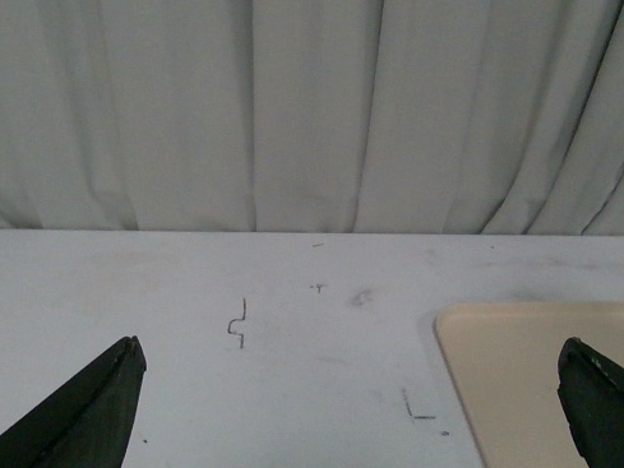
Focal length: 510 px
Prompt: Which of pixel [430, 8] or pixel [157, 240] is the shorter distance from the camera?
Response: pixel [430, 8]

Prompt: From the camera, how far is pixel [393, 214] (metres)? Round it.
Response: 0.61

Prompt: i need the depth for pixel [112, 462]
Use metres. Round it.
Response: 0.09

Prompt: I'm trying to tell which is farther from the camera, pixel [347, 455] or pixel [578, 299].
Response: pixel [578, 299]

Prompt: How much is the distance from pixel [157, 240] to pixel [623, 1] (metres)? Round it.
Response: 0.54

